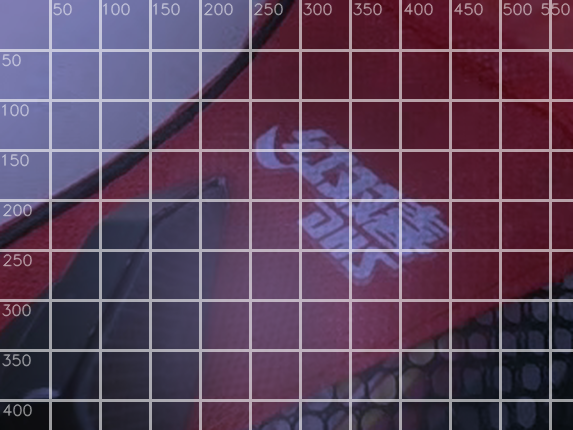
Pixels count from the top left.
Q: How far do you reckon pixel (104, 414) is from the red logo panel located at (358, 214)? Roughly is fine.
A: 46 millimeters
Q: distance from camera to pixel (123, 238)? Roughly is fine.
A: 78 millimeters
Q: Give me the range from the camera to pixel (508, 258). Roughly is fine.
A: 97 millimeters
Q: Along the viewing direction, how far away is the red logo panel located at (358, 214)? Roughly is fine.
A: 101 millimeters
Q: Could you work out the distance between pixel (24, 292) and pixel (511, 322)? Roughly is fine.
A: 77 millimeters
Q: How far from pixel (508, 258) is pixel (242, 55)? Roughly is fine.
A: 64 millimeters
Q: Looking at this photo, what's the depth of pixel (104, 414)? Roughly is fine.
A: 68 millimeters
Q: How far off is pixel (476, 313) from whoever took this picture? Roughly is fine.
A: 98 millimeters
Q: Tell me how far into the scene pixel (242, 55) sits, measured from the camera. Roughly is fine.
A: 131 millimeters
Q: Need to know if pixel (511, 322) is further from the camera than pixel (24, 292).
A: no
